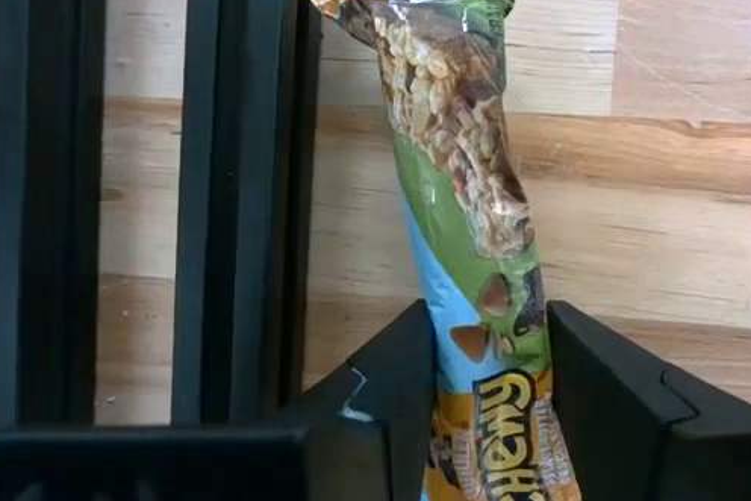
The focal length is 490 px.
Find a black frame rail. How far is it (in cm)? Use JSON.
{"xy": [252, 14], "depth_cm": 9.9}
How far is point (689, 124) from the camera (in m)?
0.104
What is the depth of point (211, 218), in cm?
10.4
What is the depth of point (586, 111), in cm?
10.7
